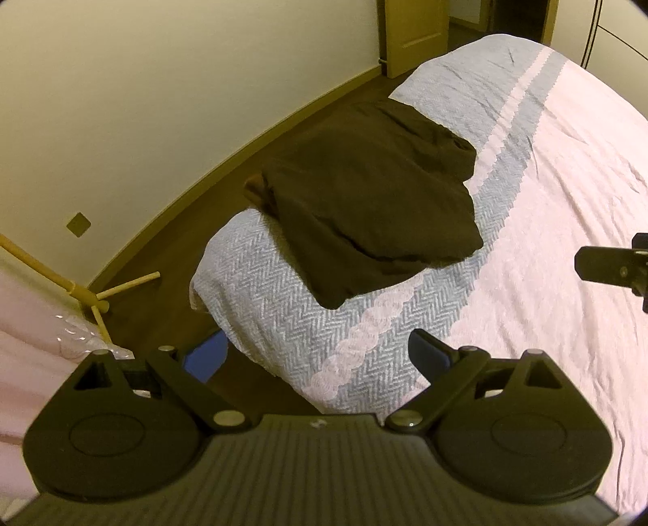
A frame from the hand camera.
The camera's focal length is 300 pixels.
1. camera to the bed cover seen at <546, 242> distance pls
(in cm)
43.0 cm.
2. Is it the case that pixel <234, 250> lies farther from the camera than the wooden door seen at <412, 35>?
No.
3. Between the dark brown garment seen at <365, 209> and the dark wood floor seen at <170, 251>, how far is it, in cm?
107.9 cm.
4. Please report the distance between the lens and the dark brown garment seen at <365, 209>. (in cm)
42.6 cm.
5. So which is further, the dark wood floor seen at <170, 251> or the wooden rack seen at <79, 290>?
The dark wood floor.
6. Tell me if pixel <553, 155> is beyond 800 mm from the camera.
No.
